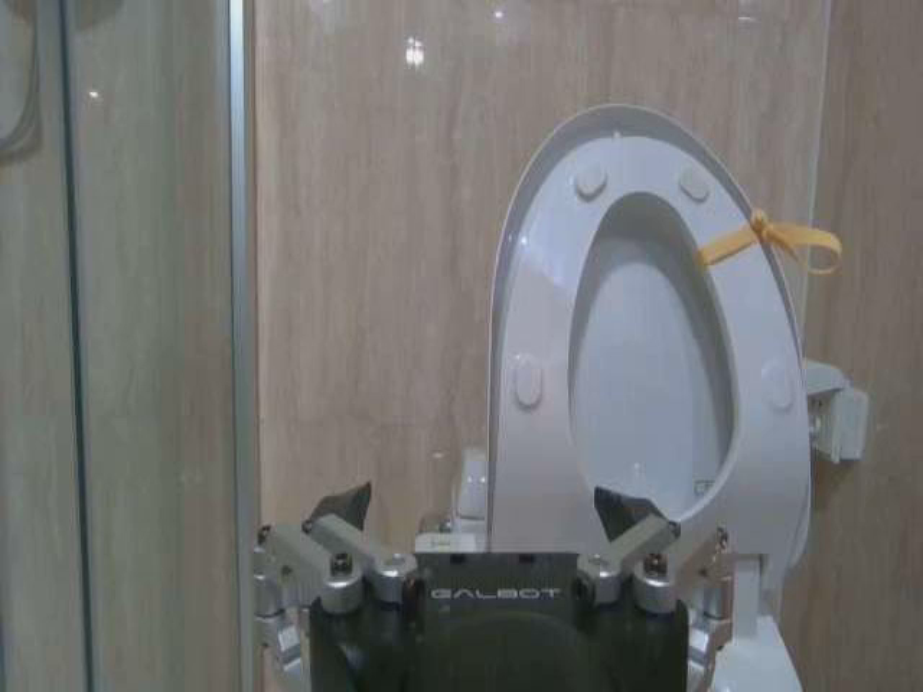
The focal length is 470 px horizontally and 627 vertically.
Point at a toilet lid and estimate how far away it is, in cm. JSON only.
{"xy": [645, 368], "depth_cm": 59.4}
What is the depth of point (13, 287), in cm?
79.4
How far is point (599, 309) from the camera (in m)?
0.590
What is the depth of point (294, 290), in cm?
83.6
